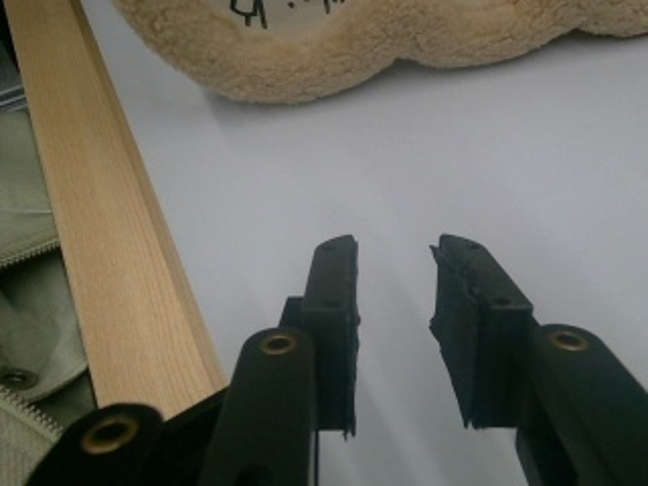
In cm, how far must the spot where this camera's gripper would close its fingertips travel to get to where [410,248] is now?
6.1

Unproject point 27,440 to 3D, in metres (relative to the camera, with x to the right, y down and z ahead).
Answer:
(-0.111, 0.074, 0.174)

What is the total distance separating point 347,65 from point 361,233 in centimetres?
7.7

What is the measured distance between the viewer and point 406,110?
201 millimetres

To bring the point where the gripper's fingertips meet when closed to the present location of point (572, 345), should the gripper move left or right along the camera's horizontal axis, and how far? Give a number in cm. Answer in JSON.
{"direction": "right", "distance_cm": 2.0}

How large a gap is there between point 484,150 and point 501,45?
5.2 cm

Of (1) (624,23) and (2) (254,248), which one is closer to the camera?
(2) (254,248)

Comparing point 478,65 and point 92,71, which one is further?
point 92,71

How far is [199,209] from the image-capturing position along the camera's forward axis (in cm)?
18.7

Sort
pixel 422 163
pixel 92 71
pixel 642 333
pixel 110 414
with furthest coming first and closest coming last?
pixel 92 71, pixel 422 163, pixel 642 333, pixel 110 414

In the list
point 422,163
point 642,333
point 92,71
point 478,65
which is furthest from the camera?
point 92,71

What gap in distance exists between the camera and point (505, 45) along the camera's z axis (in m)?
0.195

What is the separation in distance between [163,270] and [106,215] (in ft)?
0.139

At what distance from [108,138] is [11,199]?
0.206 feet

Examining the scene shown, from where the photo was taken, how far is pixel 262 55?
189 mm

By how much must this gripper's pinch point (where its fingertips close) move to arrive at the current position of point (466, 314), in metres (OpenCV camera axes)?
(0.008, 0.006, -0.034)

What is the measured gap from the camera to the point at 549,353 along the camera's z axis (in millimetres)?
64

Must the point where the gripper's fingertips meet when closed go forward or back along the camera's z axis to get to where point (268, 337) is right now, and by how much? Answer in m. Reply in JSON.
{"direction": "back", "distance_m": 0.039}

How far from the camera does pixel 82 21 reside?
26.9 cm

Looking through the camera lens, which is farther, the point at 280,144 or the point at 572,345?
the point at 280,144

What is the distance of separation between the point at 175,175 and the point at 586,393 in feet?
0.582

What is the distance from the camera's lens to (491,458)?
13.5 centimetres

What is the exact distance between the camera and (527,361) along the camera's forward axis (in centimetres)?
6.8

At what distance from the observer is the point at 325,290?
79 millimetres

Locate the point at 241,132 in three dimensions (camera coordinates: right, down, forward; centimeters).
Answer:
(-3.7, -5.0, 20.3)

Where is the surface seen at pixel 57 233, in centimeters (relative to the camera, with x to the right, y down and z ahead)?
(-12.8, -0.4, 22.3)
